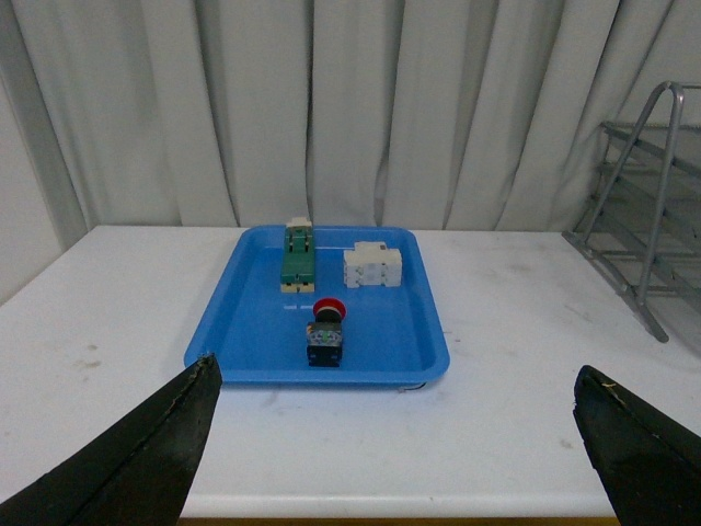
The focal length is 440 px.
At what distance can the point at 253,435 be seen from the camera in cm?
39.0

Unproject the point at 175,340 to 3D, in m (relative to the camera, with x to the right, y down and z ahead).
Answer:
(-0.199, 0.081, 0.497)

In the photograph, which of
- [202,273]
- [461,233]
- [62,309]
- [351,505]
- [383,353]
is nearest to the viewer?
[351,505]

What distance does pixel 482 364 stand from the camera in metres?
0.471

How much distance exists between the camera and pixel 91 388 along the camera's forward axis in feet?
1.431

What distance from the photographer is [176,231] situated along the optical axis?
0.743 meters

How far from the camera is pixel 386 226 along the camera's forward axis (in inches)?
28.22

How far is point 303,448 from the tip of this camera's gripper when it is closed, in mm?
312

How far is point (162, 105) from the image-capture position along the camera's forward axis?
608 millimetres

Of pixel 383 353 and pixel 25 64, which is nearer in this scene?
pixel 383 353

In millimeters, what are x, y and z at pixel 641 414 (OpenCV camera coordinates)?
(54, 27, 80)

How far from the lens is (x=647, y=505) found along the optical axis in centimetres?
7.7

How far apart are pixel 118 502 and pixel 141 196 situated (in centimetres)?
70.9

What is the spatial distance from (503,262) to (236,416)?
1.472ft

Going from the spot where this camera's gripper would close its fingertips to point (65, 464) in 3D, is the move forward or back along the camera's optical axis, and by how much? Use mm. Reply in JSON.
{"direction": "back", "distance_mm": 35}

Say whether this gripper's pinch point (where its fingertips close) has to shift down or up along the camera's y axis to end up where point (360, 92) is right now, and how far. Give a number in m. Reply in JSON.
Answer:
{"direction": "up", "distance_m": 0.264}

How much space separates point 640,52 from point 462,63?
0.232 meters

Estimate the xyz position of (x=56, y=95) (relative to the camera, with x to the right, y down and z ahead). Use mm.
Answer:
(-407, -240, 599)

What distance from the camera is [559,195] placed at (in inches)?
27.09

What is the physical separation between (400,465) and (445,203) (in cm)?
43.8

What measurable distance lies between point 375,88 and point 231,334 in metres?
0.377

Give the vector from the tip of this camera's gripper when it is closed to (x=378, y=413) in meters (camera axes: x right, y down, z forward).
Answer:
(0.018, 0.115, 0.311)

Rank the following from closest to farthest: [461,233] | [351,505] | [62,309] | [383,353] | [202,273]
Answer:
[351,505]
[383,353]
[62,309]
[202,273]
[461,233]

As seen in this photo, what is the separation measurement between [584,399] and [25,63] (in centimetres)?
74.7

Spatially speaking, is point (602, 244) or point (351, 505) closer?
point (351, 505)

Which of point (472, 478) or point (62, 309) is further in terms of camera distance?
point (62, 309)

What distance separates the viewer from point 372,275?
0.592 metres
